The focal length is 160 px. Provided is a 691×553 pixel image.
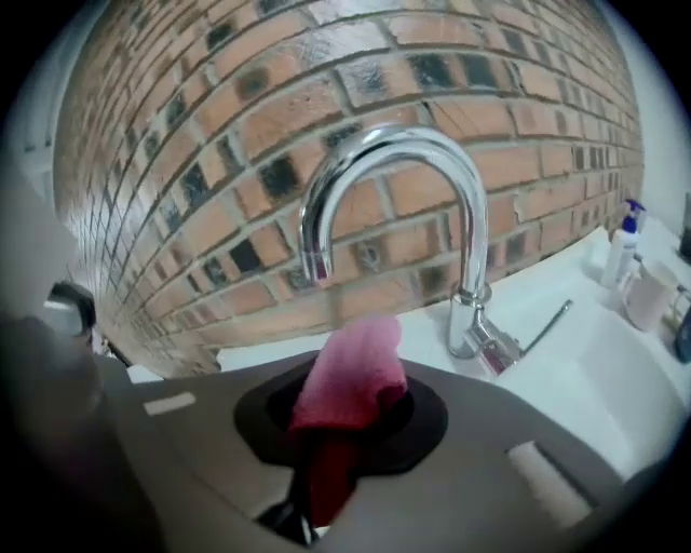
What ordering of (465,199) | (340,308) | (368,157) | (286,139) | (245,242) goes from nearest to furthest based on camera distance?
(368,157)
(465,199)
(286,139)
(245,242)
(340,308)

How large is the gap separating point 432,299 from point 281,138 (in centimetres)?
28.1

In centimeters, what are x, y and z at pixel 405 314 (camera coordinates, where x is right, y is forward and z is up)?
(8.9, 23.7, -6.4)

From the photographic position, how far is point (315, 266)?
104 mm

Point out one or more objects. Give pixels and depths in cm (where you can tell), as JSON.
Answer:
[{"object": "faucet", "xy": [471, 238], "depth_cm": 11.1}, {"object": "cloth", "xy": [352, 366]}]

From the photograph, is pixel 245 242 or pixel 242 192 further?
pixel 245 242

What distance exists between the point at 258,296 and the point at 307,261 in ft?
0.571

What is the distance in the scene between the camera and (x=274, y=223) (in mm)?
178

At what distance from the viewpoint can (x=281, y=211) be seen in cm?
17.1

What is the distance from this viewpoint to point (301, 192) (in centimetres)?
16.2

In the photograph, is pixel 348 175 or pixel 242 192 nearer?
pixel 348 175

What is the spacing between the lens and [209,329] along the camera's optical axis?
282 mm

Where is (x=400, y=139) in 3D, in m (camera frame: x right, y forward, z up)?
(0.028, 0.069, 0.070)

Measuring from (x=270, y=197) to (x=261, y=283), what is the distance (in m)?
0.121

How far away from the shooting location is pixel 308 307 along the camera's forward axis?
0.237m

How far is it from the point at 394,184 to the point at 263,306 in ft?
0.813

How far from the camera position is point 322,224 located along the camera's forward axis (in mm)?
91

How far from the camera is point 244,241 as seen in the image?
0.189 metres
